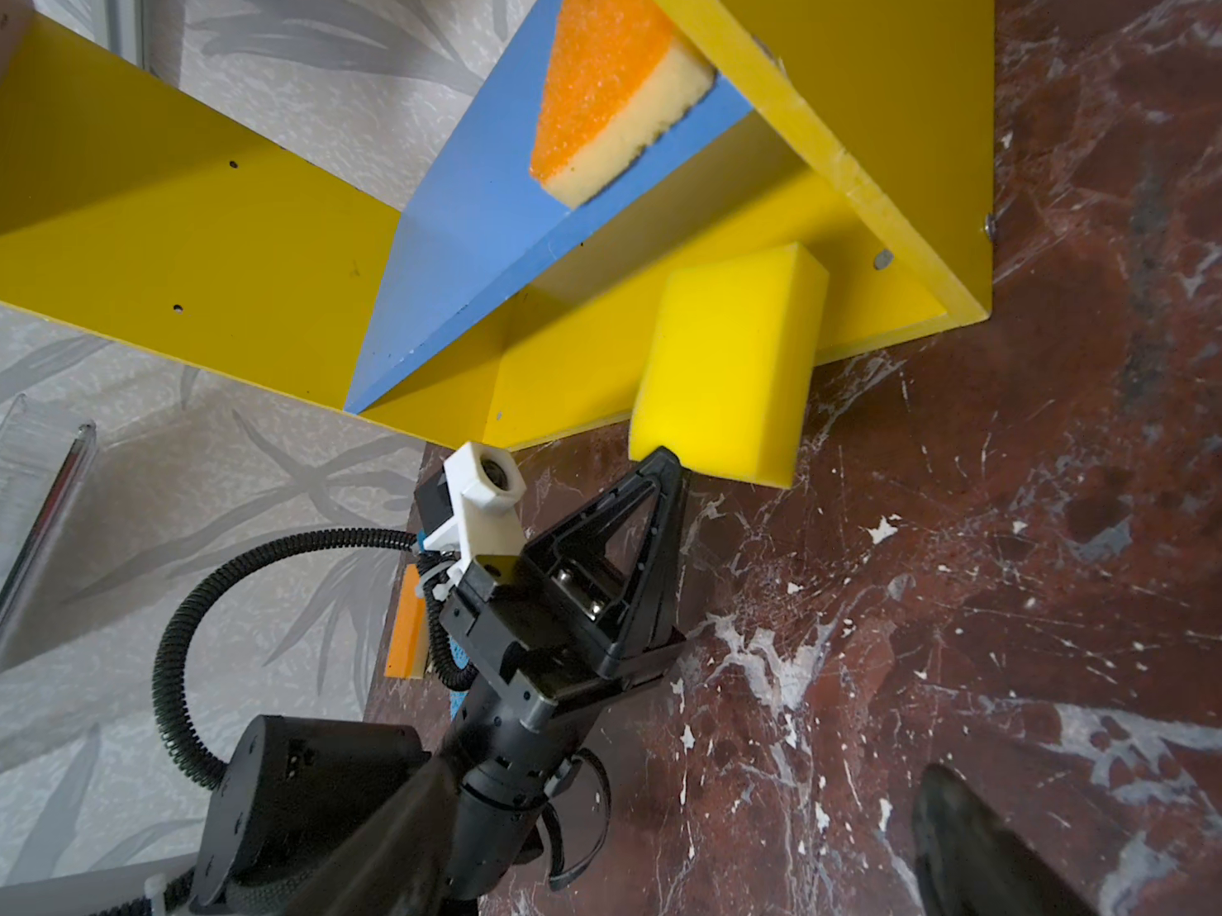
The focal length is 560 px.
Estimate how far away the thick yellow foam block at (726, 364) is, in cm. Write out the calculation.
Real size ≈ 8.8 cm
Edge pixels: (707, 473), (746, 256)
Size in pixels = √((746 − 707)² + (473 − 256)²) = 220 px
Depth = focal length × real size / size in pixels = 560 × 8.8 / 220 = 22.4 cm
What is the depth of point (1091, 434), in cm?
18.8
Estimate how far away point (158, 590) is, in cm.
64.5
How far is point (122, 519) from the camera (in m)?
0.64
